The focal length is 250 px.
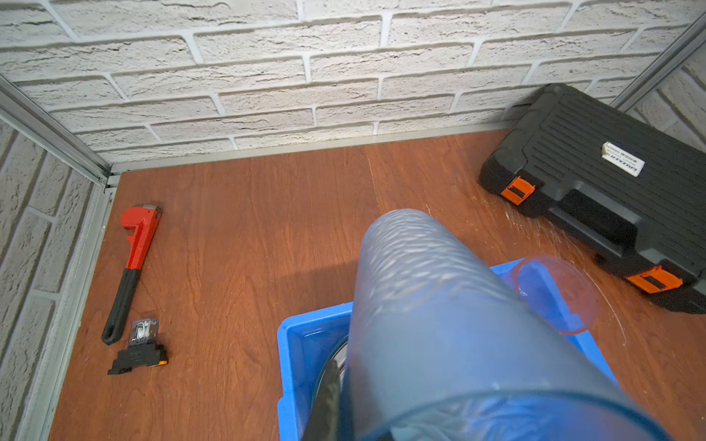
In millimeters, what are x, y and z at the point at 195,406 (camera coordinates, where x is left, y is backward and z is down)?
(217, -355, 236)

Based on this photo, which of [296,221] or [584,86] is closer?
[296,221]

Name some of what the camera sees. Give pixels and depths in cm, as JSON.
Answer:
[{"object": "red pipe wrench", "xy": [133, 258], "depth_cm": 43.0}]

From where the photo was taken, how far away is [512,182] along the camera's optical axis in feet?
1.45

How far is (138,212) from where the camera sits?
45.6 cm

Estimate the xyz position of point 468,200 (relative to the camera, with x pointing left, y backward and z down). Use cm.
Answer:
(-24.1, -49.2, -5.4)

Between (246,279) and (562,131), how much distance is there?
2.055 feet

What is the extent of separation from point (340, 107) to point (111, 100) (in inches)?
16.11

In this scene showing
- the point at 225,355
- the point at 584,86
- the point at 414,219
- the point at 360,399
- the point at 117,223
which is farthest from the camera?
the point at 584,86

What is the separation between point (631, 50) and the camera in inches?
19.42

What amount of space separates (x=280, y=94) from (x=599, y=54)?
2.076ft

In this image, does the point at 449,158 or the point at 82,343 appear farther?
the point at 449,158

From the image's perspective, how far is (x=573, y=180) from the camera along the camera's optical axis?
1.366 feet

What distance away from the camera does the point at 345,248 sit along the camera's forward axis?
1.483 ft

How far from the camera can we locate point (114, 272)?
1.421 feet

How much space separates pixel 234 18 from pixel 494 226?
537 mm

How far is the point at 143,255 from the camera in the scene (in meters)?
0.44

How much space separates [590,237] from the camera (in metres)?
0.41
